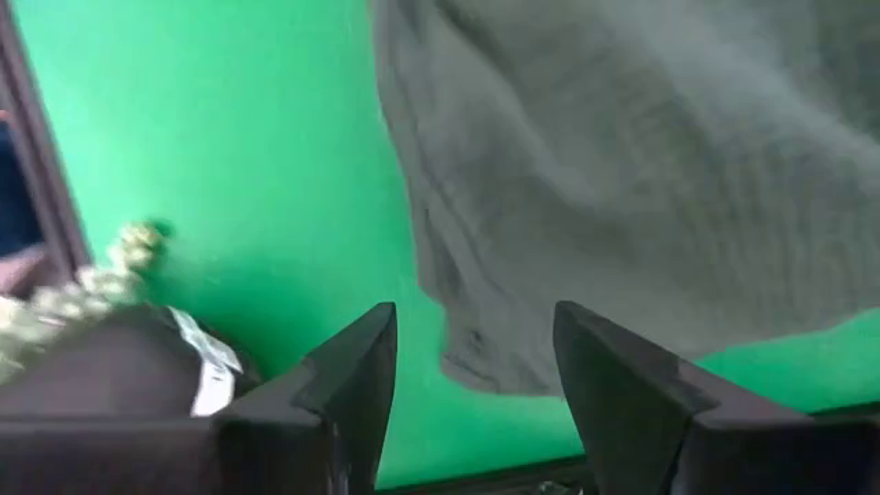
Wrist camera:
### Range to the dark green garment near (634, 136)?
0.198 metres

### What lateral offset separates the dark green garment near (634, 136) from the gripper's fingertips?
0.076 metres to the right

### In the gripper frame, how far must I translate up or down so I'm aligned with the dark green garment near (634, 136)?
0.033 metres up

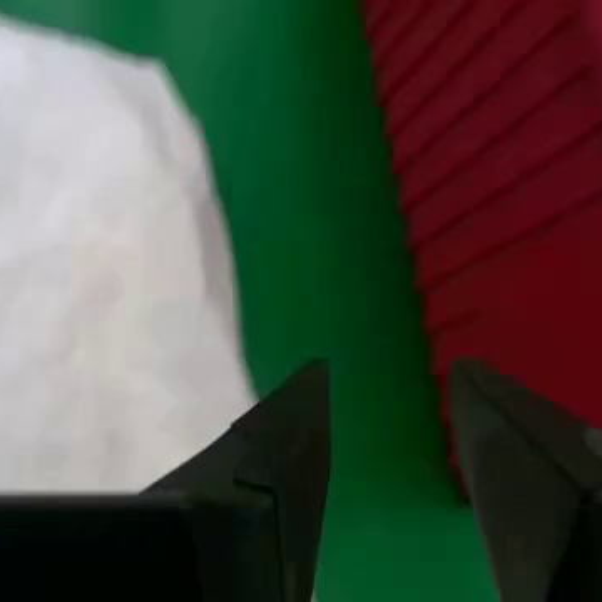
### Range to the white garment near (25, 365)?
0.201 metres

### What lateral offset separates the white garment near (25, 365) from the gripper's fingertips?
0.129 metres to the left

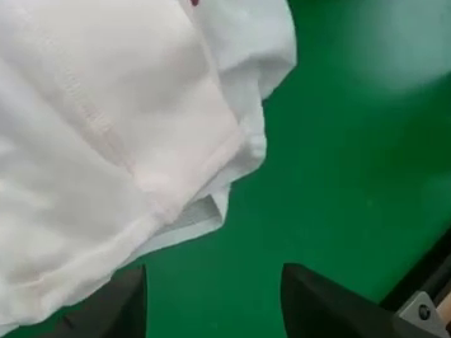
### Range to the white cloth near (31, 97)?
0.125 metres

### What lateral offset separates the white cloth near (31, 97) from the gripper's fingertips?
0.055 metres to the left

